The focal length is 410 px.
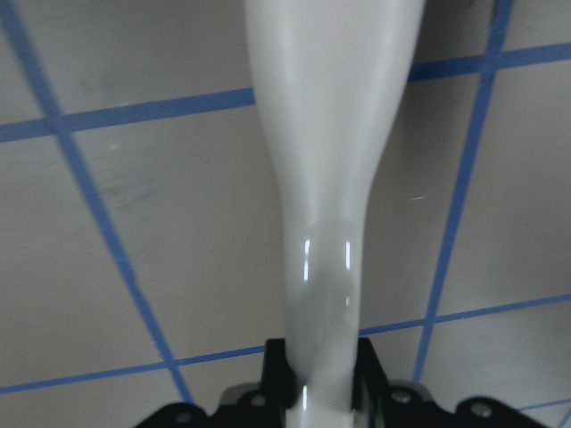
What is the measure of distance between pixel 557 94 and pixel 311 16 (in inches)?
8.31

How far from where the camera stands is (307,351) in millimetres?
133

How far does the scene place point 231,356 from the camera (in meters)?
0.382

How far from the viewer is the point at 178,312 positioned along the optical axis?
1.093 ft

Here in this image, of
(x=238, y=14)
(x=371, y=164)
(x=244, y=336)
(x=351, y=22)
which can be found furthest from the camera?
(x=244, y=336)

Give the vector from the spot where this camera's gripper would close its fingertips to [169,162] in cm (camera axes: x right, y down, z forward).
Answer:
(-8.3, -8.9, 8.6)

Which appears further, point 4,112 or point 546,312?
point 546,312

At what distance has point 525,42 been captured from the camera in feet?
0.737

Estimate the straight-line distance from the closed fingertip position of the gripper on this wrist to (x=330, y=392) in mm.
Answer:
24

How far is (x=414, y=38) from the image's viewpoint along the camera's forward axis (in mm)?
123

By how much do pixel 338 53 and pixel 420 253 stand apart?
0.795ft

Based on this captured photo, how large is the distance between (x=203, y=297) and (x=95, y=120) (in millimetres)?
160

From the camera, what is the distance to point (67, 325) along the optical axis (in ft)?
1.071

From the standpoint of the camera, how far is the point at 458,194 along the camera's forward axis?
29.0cm

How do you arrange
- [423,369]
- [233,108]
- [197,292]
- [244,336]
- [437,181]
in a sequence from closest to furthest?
[233,108] < [437,181] < [197,292] < [244,336] < [423,369]

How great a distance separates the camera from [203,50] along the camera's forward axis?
207mm

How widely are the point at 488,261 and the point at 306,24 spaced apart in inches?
11.73

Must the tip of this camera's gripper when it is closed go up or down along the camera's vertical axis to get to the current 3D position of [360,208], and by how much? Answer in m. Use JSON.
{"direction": "up", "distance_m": 0.061}

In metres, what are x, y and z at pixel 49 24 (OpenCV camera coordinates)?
(-0.113, -0.087, 0.191)

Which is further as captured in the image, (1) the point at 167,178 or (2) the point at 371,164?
(1) the point at 167,178

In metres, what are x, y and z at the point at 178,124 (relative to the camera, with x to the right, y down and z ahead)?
(-0.063, -0.049, 0.231)

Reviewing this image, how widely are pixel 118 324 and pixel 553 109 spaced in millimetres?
348

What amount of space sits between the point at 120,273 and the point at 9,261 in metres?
0.071

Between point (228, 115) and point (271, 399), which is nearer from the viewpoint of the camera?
point (271, 399)

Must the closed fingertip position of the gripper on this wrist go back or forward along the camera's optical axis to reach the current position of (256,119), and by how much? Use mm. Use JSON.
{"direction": "forward", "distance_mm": 75}

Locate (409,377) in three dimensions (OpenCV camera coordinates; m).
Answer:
(0.129, 0.182, 0.450)

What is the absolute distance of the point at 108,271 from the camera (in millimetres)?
294
